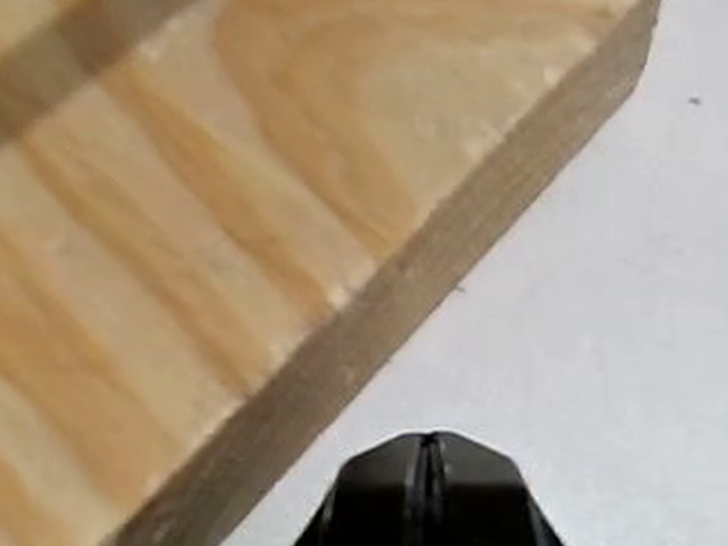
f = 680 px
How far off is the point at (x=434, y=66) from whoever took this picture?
11.8 cm
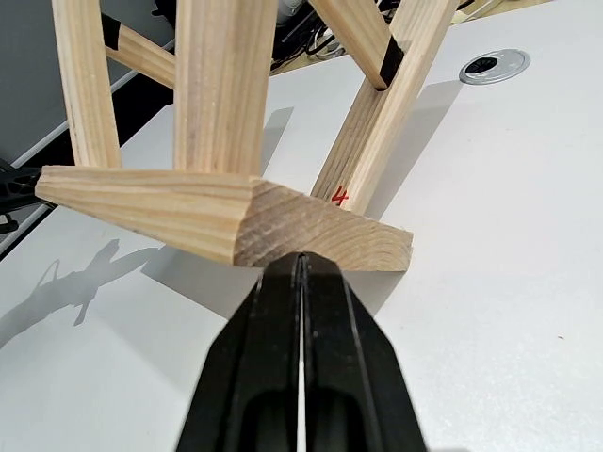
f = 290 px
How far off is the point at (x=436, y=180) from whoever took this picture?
21.4 cm
